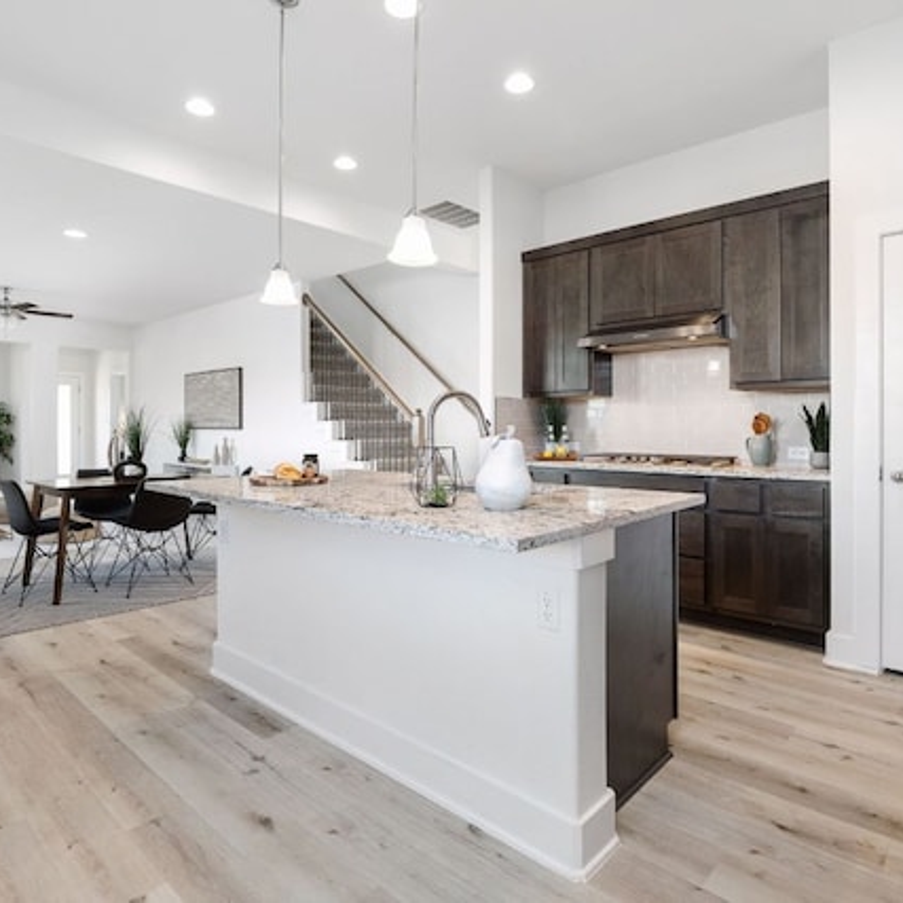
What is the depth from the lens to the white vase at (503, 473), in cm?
197.0
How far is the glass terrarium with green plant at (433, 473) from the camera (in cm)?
217.6
